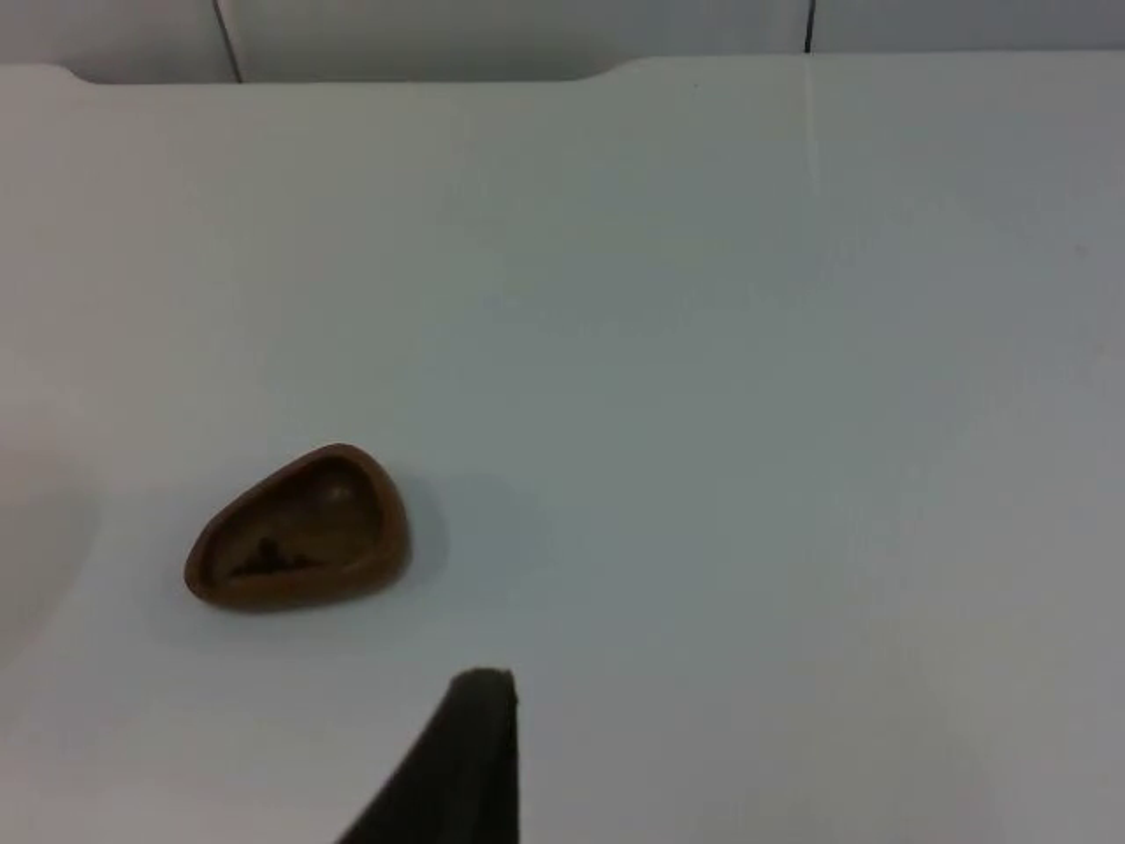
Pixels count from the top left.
how long the cup in real life
Report lengths in centimeters.
close to 9.3 centimeters
